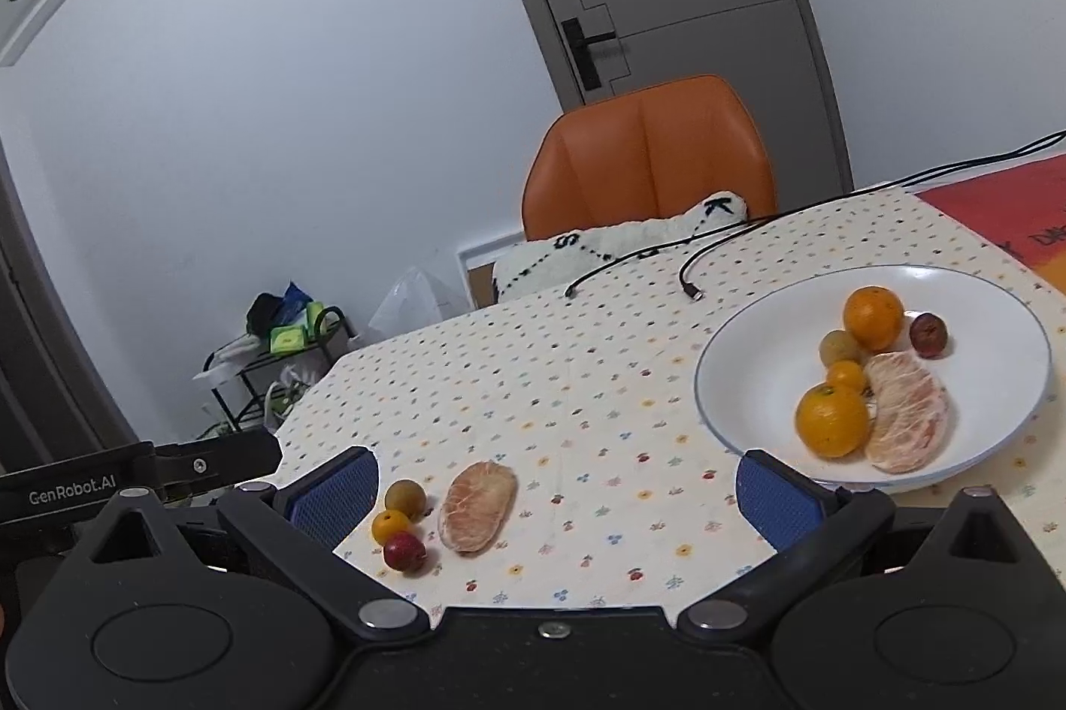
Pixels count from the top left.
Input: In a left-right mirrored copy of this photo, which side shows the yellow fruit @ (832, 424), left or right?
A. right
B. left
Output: B
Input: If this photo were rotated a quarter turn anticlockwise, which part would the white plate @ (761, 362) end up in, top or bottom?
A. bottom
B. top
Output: B
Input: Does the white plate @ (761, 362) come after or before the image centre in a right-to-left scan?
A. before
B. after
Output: A
